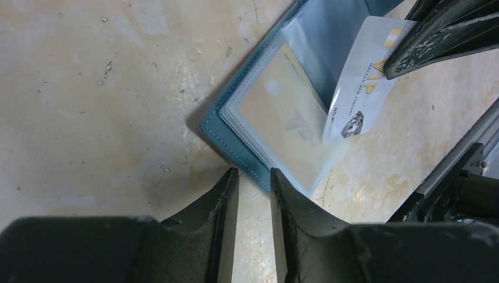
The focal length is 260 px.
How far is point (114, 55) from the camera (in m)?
0.11
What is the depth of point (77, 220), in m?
0.03
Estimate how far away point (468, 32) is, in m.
0.15
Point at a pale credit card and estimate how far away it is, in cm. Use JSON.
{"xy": [364, 86], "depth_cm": 17.2}
